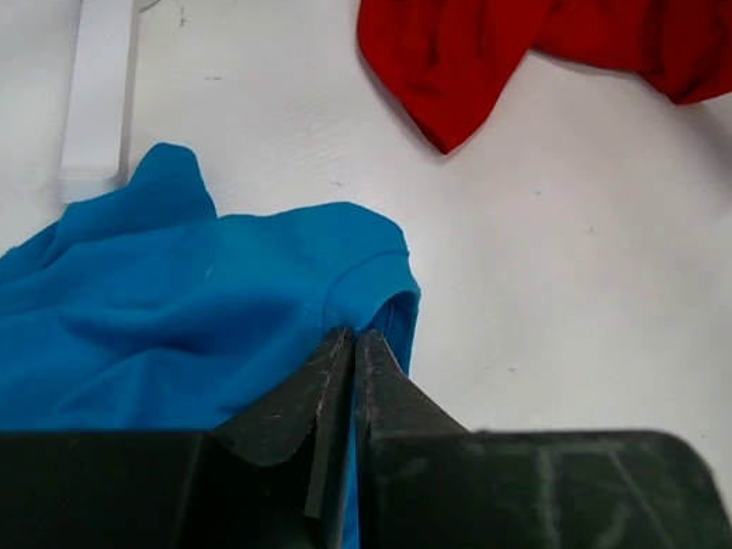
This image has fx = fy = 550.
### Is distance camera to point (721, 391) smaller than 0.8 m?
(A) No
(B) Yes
(B)

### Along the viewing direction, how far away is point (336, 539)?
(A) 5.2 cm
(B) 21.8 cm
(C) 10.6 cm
(C)

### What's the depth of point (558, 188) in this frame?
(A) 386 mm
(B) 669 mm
(A)

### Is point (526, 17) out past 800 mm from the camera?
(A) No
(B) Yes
(A)

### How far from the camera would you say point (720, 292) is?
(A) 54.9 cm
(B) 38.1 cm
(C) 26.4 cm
(B)

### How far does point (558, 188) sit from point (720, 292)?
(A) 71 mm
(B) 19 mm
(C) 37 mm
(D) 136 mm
(D)

